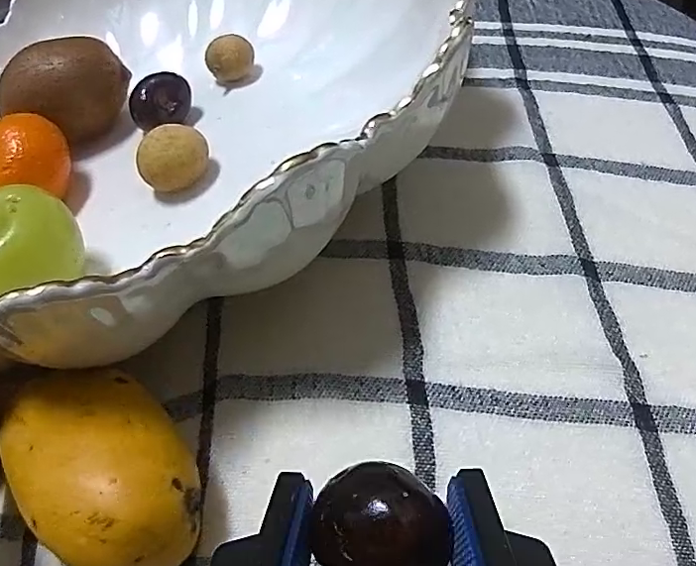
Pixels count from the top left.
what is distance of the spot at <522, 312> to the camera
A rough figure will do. Approximately 17 centimeters.
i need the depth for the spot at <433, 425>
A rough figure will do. Approximately 16 centimeters.
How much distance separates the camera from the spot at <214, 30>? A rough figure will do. Approximately 30 centimeters.
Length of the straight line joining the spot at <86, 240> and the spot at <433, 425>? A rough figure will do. Approximately 15 centimeters.
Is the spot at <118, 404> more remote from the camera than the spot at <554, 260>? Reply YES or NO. NO.
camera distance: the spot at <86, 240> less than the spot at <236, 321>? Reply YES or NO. NO.
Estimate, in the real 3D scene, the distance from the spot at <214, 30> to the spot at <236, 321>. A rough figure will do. Approximately 18 centimeters.
